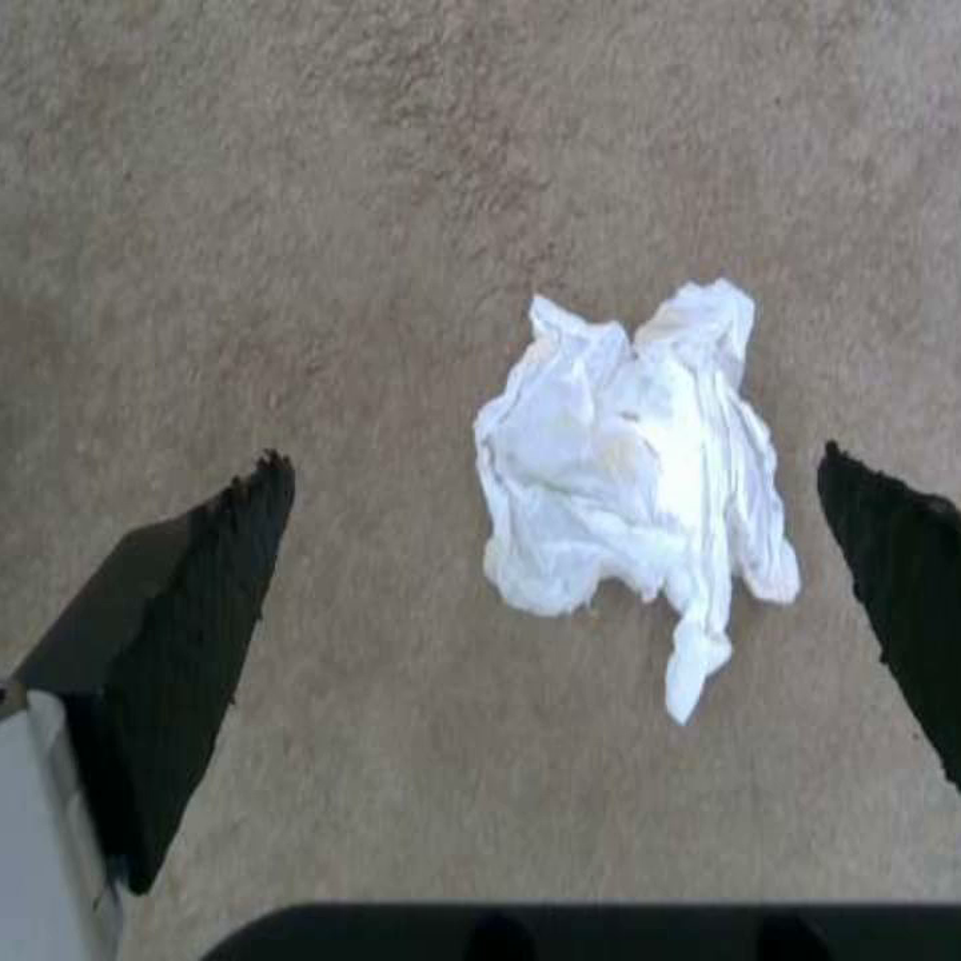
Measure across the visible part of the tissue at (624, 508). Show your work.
Real size ≈ 9.8 cm
Endpoints: (490, 520), (778, 495)
Apparent size = √((778 − 490)² + (520 − 495)²) = 289 px
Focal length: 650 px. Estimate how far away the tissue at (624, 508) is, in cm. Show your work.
Distance = focal length × real size ÷ apparent size = 650 × 9.8 ÷ 289 = 22.0 cm
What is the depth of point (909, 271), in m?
0.23
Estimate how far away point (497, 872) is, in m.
0.22
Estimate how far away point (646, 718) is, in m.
0.22
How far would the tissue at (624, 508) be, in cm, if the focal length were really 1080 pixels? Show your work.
Distance = focal length × real size ÷ apparent size = 1080 × 9.8 ÷ 289 = 36.6 cm
